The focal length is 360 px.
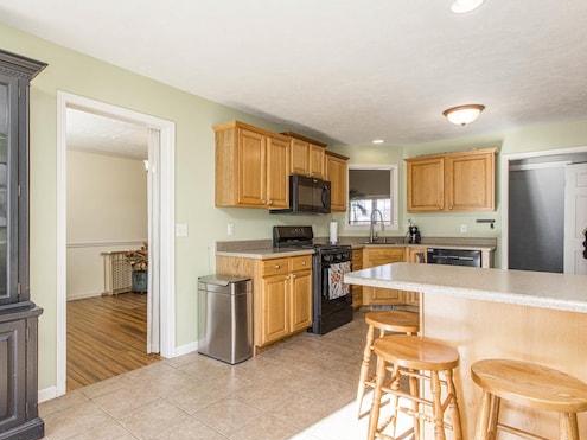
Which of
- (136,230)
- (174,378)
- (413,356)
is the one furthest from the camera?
(136,230)

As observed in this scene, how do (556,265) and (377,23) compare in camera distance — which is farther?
(556,265)

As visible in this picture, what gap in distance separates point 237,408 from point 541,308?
1.81m

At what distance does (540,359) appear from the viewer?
1664 millimetres

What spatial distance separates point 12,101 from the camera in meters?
1.89

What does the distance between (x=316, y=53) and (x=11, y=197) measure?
2172 mm

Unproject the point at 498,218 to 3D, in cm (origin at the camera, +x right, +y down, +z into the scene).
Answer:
(272, -2, 507)

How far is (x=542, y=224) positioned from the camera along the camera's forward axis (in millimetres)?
5329

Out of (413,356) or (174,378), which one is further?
(174,378)

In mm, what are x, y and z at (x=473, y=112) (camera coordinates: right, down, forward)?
(1758, -1064, 3704)

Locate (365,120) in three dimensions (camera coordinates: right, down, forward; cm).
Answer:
(85, -119, 439)

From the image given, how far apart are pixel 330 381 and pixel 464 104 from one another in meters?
2.99

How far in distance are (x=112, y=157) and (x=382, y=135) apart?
4.49 meters

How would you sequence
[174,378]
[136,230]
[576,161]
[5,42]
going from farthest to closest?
[136,230], [576,161], [174,378], [5,42]

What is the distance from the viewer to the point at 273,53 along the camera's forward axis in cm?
262

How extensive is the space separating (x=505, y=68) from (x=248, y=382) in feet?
10.4

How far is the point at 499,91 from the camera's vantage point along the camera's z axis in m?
3.53

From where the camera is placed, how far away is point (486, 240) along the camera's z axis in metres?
5.13

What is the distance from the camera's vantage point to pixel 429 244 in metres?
5.14

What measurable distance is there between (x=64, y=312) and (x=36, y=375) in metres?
0.64

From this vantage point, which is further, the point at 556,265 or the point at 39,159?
the point at 556,265

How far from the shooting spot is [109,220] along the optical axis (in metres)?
6.03

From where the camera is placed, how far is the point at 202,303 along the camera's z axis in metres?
3.34
